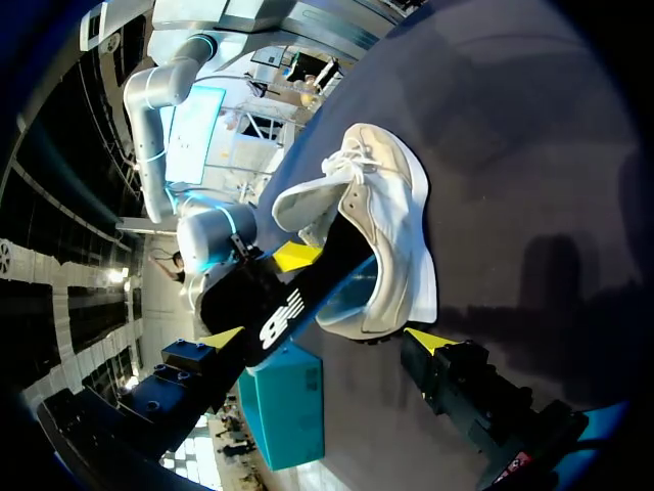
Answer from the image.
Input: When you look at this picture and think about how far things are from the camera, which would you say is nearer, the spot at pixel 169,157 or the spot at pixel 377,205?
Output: spot at pixel 377,205
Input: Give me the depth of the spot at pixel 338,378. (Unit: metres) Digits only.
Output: 0.349
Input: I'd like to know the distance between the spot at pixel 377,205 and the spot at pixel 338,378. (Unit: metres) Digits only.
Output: 0.320
